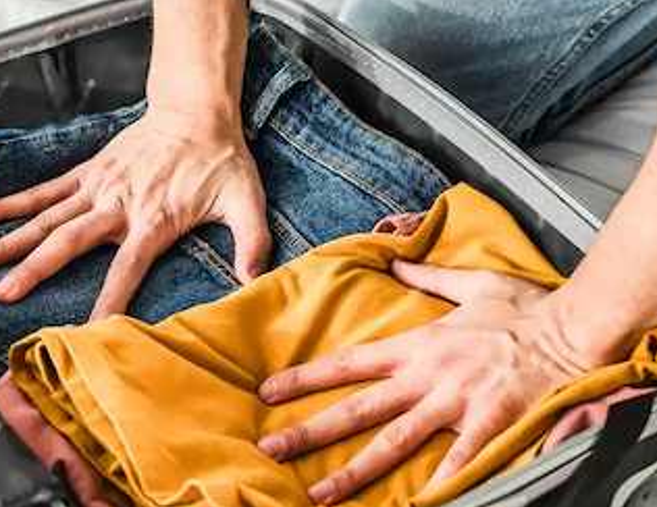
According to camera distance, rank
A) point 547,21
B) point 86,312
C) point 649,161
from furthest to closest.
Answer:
point 547,21
point 86,312
point 649,161

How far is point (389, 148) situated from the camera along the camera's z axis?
1028mm

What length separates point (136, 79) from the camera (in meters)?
1.13

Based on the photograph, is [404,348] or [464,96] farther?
[464,96]

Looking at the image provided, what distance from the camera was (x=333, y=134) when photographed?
1.05 meters

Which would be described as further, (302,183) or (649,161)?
(302,183)

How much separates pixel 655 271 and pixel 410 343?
0.15 m

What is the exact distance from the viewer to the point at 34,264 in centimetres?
96

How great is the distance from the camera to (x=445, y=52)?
119 centimetres

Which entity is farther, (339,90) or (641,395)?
(339,90)

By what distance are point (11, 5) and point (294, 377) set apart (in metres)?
0.53

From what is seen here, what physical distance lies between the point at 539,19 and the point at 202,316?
43 centimetres

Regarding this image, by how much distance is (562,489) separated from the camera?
0.80 metres

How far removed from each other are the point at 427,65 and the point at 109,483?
520mm

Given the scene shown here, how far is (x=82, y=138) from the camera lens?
3.48 ft

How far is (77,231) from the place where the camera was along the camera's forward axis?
0.98 metres

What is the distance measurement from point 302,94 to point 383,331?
0.24 m

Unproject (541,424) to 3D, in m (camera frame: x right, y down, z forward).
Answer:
(0.12, 0.09, 0.82)

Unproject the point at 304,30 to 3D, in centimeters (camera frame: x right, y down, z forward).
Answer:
(-2, -17, 111)

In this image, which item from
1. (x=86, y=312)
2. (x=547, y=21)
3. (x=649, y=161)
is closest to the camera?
(x=649, y=161)

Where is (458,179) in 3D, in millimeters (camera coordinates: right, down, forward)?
(90, -51, 1032)

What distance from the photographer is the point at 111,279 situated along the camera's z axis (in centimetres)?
97
